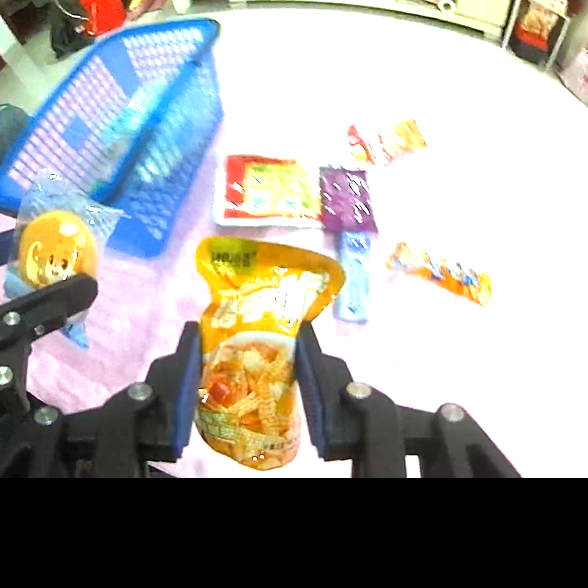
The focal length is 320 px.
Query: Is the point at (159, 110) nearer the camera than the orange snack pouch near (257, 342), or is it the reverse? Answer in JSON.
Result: {"estimate": "orange snack pouch near (257, 342)"}
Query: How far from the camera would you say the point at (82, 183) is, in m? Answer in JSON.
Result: {"estimate_m": 0.329}
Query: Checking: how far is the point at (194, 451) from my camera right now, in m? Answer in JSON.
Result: {"estimate_m": 0.228}
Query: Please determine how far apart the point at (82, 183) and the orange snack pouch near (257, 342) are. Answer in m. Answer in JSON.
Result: {"estimate_m": 0.350}
